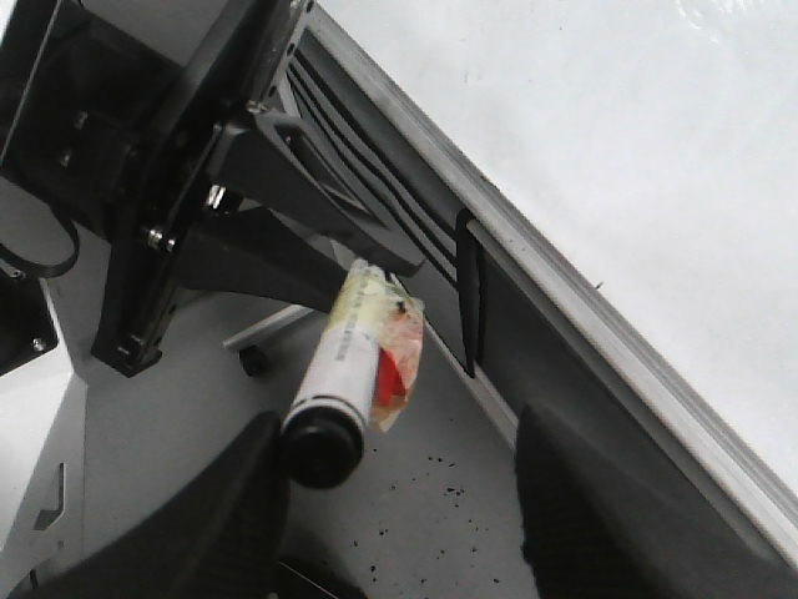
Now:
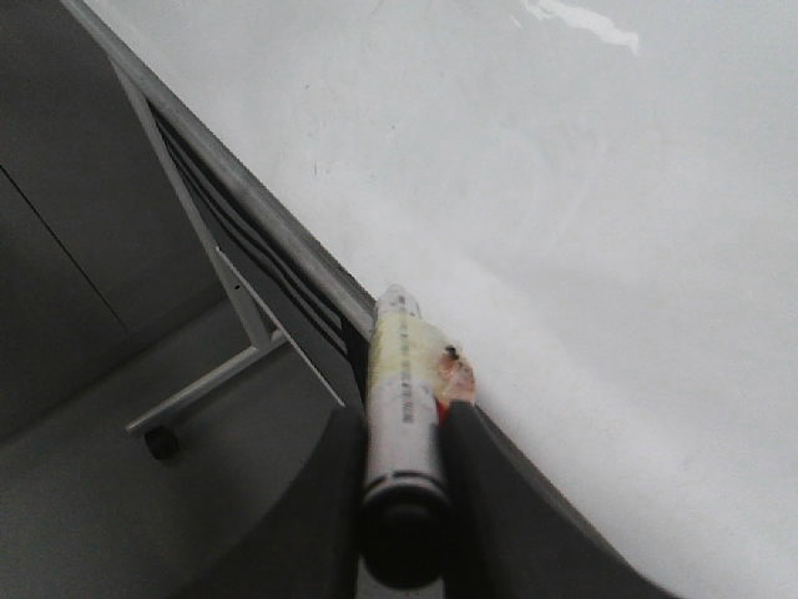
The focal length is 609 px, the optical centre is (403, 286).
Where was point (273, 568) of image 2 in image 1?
on the gripper
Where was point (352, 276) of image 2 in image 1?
[495, 186]
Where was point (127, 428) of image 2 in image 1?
[224, 344]
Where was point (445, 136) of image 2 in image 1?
[622, 36]
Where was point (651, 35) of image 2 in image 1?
out of view
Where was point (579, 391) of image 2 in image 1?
[748, 306]
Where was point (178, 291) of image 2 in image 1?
hidden
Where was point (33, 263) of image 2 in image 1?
hidden
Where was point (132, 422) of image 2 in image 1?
[229, 339]
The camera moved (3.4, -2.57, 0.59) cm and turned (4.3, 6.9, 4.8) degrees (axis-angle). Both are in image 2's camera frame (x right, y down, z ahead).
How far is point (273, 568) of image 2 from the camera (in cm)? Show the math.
Match in image 1: it moves with the camera, so can't triangulate
Depth: about 6.6 cm
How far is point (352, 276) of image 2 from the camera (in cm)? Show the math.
Match in image 1: (495, 186)
Lens distortion: small
Without the rotation = (495, 186) rotated by (-4.3, -6.9, -4.8) degrees = (414, 229)
Shift in x = 414 - 352 = 62 px
Pixels from centre = 414 - 403 = 11 px
Depth = (focal length * move right - pixels from centre * move ahead) / shift = (609 * 3.4 - 11 * 0.59) / 62 = (2070.6 - 6.49) / 62 = 2064.11 / 62 = 33.3 cm
